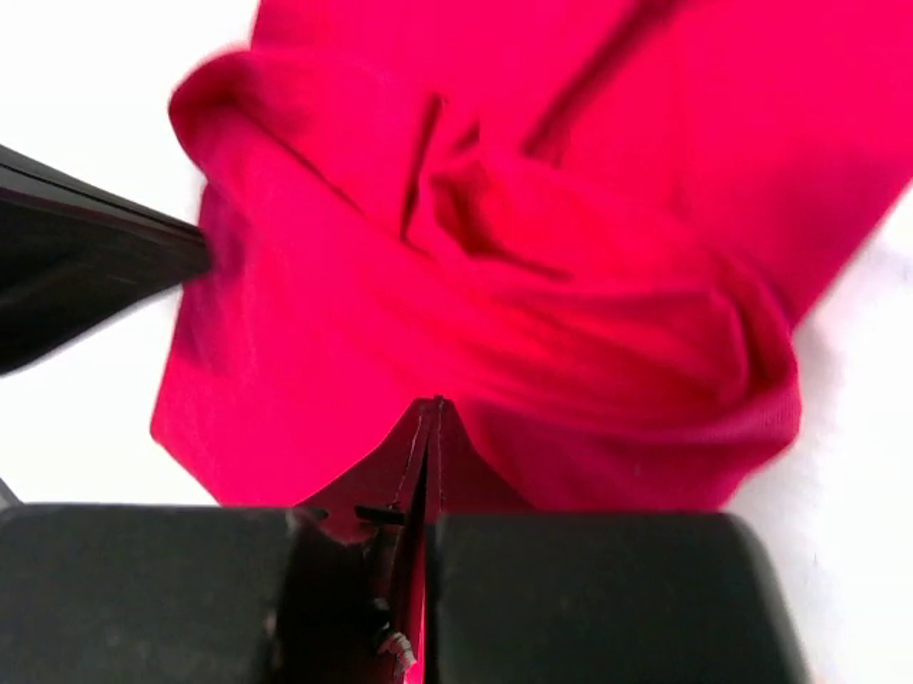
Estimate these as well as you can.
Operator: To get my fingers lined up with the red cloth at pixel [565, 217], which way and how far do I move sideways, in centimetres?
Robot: Something like 3.2 centimetres to the right.
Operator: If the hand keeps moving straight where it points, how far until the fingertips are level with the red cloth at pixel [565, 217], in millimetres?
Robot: I'd say 29 millimetres.
